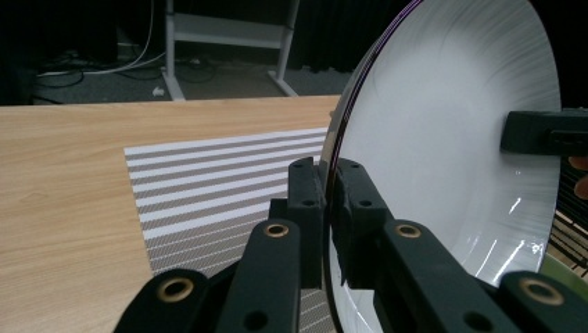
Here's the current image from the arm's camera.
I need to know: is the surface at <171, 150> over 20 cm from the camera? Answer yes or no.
Yes.

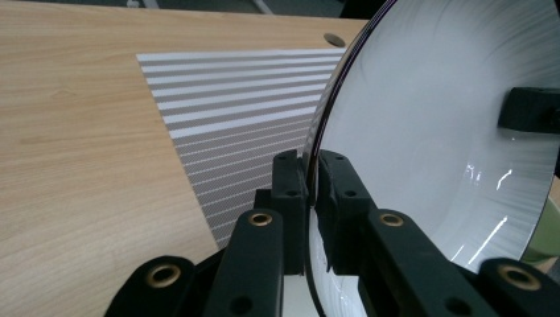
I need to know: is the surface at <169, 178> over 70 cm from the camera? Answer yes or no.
No.

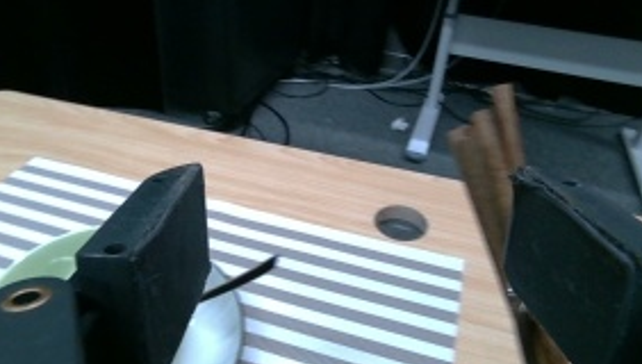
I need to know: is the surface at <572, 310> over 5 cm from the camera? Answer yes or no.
Yes.

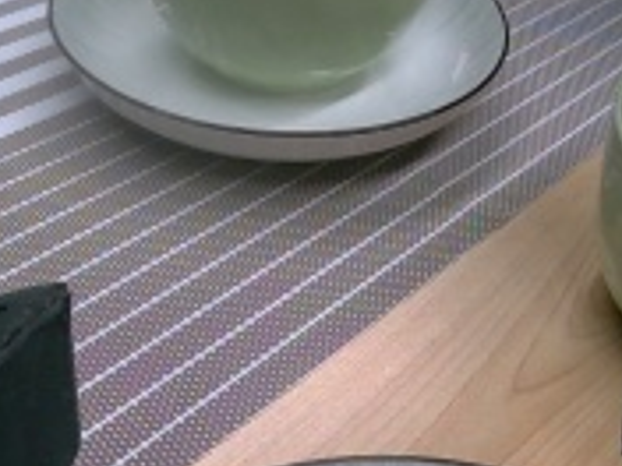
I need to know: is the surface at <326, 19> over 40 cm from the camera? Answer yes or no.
No.

